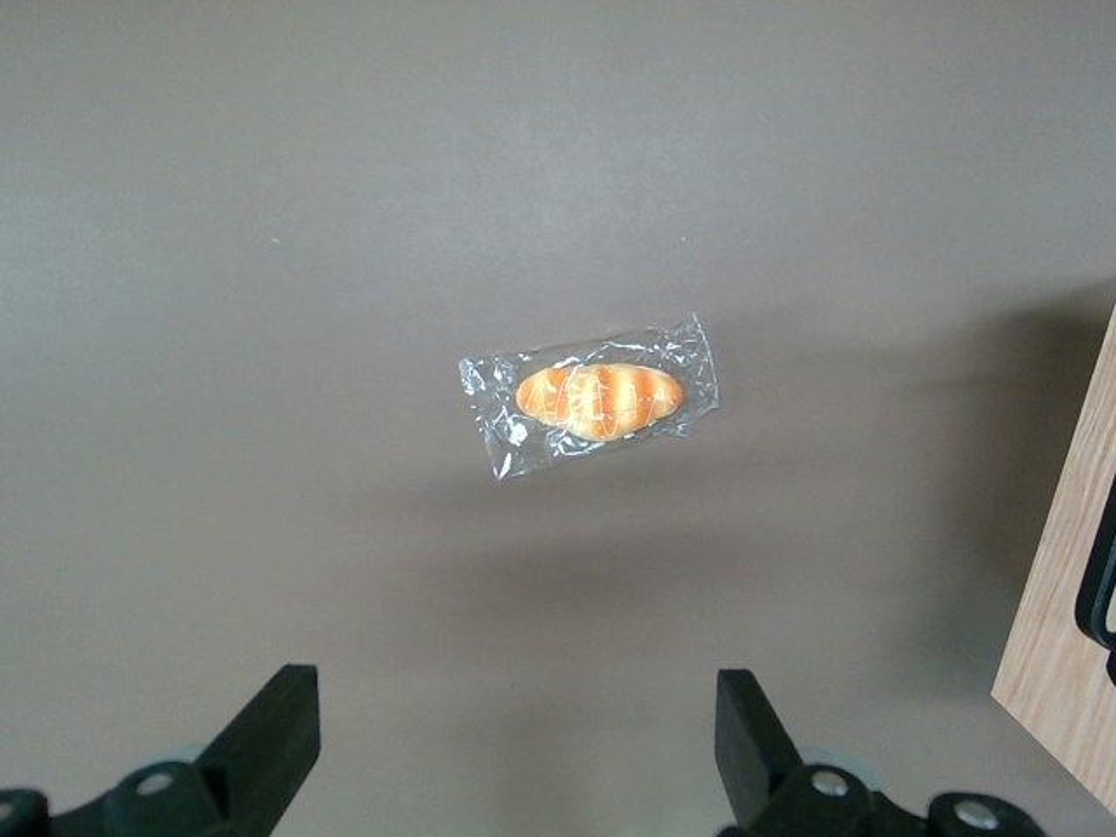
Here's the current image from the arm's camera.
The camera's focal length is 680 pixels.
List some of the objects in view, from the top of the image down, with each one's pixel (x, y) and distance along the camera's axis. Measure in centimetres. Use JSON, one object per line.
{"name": "plastic wrapped bread", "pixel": [537, 410], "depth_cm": 55.9}
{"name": "wooden box", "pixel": [1054, 679], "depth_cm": 40.4}

